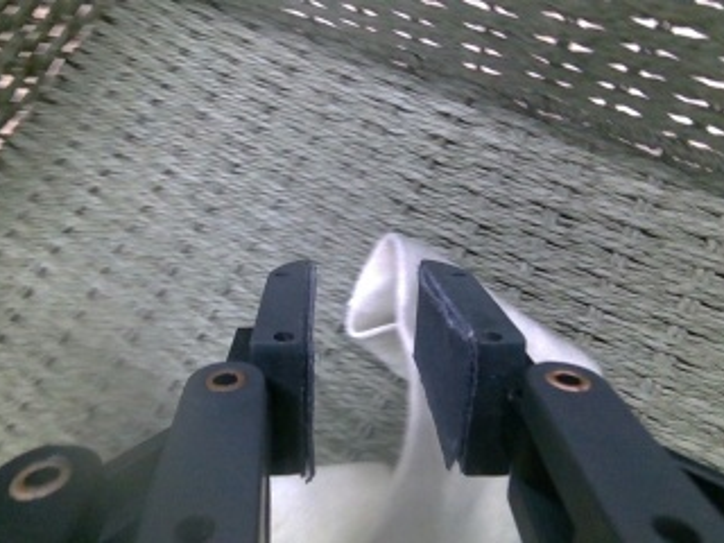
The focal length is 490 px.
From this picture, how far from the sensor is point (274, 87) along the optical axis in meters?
0.215

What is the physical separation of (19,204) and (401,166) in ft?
0.572

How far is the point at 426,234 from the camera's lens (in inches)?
7.49

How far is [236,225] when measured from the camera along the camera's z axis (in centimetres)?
20.0

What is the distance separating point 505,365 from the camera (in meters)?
0.078

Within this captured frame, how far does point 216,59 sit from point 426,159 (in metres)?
0.110

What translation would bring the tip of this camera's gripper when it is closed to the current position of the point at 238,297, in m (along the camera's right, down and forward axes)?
(-0.049, 0.004, 0.079)

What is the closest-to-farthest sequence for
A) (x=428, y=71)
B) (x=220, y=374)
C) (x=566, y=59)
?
1. (x=220, y=374)
2. (x=566, y=59)
3. (x=428, y=71)

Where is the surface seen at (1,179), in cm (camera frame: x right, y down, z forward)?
(-17.0, -4.3, 21.7)

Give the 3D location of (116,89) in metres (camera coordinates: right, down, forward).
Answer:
(-0.117, -0.087, 0.224)

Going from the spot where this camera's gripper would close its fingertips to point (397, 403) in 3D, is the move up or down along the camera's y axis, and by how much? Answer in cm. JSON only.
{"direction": "down", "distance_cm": 4.1}

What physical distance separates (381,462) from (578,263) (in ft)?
0.327

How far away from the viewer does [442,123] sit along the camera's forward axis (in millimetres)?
201

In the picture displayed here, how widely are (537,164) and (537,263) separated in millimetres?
39

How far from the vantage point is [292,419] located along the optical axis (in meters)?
0.074

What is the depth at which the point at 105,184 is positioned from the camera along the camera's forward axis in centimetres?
21.1

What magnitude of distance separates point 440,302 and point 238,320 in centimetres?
11.4

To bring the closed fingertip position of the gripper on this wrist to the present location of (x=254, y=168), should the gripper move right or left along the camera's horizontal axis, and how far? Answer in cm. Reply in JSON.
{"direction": "left", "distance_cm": 4.5}

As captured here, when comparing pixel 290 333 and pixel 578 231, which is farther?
pixel 578 231

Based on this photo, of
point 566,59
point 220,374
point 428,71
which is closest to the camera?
point 220,374

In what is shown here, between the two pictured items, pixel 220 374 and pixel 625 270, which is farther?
pixel 625 270

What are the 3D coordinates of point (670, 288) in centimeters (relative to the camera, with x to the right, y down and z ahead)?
(10.6, 0.6, 17.7)

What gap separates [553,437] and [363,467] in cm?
12.3

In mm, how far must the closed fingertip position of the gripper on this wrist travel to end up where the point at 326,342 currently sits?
76

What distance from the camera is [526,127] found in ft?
0.644

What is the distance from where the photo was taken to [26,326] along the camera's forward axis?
0.198 m
